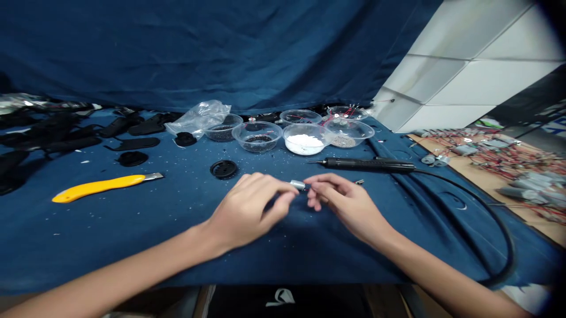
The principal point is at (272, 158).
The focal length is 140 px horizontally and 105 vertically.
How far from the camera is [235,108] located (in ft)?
1.60

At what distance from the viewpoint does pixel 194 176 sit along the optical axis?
1.079 feet

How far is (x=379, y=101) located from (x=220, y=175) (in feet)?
2.30

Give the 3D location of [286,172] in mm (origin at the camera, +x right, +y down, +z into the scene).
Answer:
(35, 45, 345)

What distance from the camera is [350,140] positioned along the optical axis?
17.67 inches

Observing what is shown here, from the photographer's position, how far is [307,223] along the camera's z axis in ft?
0.82

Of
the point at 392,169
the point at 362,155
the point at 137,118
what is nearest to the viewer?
the point at 392,169

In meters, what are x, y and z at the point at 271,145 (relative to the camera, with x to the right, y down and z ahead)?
(-0.002, -0.050, 0.416)

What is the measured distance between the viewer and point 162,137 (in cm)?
45.2

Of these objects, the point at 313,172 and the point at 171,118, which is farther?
the point at 171,118

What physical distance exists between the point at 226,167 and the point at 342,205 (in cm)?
25.8

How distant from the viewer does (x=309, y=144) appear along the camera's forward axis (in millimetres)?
417

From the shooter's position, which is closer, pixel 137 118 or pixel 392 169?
pixel 392 169

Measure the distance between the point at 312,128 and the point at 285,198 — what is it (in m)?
0.39

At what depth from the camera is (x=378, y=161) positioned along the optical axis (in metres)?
0.34

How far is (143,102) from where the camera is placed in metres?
0.51

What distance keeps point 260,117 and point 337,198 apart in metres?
0.45

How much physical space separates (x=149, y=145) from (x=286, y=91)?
480 mm

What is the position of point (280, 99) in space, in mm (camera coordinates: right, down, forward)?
(29, -269, 477)

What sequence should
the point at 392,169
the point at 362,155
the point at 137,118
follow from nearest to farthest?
1. the point at 392,169
2. the point at 362,155
3. the point at 137,118

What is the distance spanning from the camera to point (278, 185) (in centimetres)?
15.8

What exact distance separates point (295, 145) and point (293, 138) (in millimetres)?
41

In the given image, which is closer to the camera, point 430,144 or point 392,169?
point 392,169
